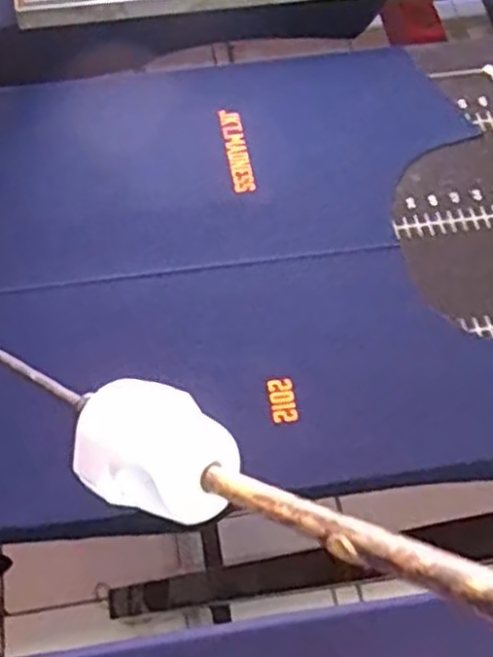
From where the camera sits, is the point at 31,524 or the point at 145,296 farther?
the point at 145,296

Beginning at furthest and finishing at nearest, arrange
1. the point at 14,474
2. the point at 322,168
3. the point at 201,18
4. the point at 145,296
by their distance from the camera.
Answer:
1. the point at 201,18
2. the point at 322,168
3. the point at 145,296
4. the point at 14,474

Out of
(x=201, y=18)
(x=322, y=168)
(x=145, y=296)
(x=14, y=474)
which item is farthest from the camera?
(x=201, y=18)

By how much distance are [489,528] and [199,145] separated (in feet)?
1.437

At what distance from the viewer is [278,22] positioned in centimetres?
76.1

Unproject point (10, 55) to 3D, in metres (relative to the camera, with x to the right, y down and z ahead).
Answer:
(-0.248, -0.287, 0.727)

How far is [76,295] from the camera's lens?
0.595 meters

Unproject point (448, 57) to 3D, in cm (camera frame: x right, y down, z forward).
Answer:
(20.3, -27.2, 72.7)

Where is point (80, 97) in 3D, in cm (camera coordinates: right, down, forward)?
(-15.9, -22.1, 67.1)

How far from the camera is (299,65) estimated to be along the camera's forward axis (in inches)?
28.20

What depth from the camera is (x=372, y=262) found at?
2.031ft

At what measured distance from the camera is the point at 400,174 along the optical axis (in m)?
0.660

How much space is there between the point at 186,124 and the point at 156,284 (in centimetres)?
16.7

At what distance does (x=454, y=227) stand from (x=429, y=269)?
54 mm

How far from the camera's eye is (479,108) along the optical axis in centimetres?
69.2

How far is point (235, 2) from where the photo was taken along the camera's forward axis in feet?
2.378

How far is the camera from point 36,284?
0.598 metres

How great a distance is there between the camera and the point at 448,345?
1.982 feet

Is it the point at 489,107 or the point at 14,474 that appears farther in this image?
the point at 489,107

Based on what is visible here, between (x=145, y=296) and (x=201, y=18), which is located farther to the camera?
(x=201, y=18)

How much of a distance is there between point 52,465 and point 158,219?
0.221 metres

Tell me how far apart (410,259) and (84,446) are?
0.418 metres
